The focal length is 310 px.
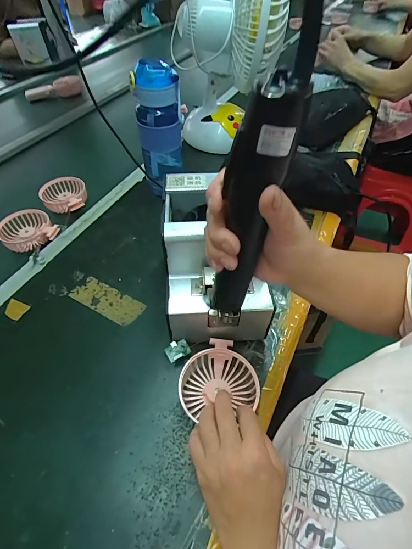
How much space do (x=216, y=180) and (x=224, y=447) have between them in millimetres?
233

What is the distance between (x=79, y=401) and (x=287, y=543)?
0.820 feet

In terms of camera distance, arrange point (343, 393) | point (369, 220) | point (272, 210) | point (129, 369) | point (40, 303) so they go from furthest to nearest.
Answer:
1. point (369, 220)
2. point (40, 303)
3. point (129, 369)
4. point (343, 393)
5. point (272, 210)

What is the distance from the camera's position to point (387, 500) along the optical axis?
0.20 metres

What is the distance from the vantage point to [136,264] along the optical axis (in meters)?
0.49

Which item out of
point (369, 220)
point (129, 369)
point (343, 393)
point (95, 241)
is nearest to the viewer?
point (343, 393)

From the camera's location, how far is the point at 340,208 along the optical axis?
0.57 meters

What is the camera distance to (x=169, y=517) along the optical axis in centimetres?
29.4

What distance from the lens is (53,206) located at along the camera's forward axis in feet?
1.94

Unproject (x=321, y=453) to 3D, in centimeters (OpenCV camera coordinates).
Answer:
(9.3, 14.4, 24.7)

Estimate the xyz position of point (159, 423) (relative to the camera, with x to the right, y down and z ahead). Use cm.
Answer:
(-5.3, 16.9, 34.7)

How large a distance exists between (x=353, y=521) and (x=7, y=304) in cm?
46.5

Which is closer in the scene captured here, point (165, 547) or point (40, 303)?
point (165, 547)

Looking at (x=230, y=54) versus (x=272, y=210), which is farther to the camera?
(x=230, y=54)

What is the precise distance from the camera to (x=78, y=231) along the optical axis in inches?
21.32

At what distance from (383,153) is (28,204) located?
3.689 feet

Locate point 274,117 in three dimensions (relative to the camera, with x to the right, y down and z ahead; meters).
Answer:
(0.043, -0.099, 0.193)

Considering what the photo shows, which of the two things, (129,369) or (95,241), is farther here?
(95,241)

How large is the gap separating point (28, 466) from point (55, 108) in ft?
3.50

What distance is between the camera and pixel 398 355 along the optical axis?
0.849 ft

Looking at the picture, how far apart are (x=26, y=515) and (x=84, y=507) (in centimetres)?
5.5

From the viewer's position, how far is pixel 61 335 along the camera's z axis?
16.35 inches

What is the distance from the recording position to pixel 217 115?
26.36 inches
